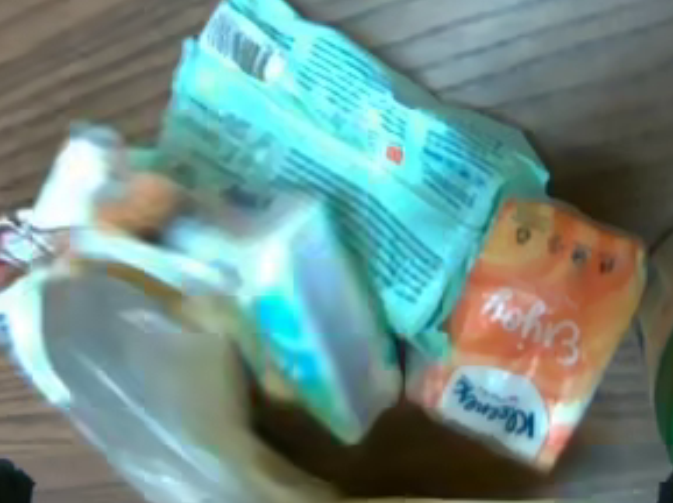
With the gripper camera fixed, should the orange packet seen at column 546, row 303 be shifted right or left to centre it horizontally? Left.
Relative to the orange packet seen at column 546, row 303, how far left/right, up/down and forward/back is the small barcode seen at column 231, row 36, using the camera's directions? 9.2 cm left / 8.0 cm up / 1.3 cm forward.
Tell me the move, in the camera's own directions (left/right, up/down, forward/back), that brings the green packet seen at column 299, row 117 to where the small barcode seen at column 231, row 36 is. 2.1 cm left / 2.5 cm up / 0.0 cm forward.
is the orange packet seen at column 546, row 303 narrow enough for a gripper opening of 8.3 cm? Yep.
